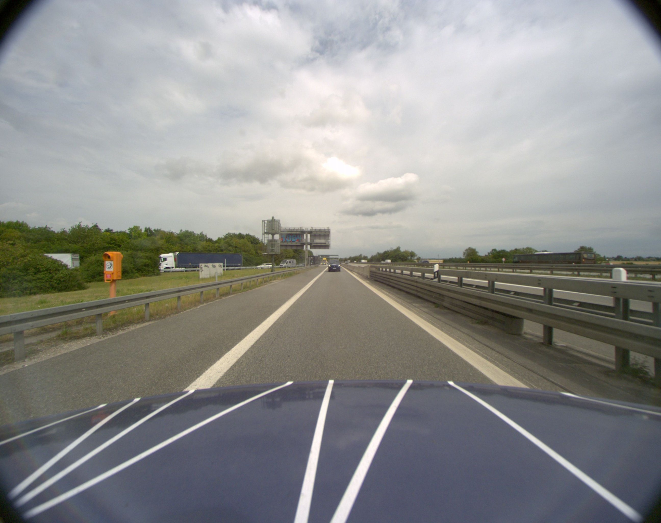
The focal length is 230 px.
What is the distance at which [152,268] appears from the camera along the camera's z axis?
3375cm

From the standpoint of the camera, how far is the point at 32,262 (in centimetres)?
1514

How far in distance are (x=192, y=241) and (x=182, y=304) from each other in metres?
72.0

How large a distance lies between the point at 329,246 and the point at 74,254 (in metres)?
50.6

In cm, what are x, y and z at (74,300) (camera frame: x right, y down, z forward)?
(-1287, 180, 1161)

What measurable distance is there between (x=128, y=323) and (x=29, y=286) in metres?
15.4

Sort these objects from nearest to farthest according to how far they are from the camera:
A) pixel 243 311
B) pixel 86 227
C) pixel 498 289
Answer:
pixel 498 289, pixel 243 311, pixel 86 227

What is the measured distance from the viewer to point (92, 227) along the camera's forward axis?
47824mm

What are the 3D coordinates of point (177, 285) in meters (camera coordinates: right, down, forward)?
(-12.37, 1.72, 18.65)

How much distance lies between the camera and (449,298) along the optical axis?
6356mm

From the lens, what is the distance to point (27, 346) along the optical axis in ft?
16.9

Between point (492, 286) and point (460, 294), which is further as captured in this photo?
point (460, 294)

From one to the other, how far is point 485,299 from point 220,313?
25.3 ft

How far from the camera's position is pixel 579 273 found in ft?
58.1

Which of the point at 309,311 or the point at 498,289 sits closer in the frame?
the point at 498,289

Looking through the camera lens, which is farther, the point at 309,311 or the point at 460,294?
the point at 309,311

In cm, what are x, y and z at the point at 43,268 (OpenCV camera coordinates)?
(-1906, 30, 1536)

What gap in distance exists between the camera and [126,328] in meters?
6.24

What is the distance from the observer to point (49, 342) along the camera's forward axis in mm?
5401

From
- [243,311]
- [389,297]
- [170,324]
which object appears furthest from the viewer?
[389,297]

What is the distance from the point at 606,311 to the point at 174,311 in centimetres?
1035

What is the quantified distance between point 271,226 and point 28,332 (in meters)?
23.0

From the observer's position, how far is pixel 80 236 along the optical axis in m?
47.6
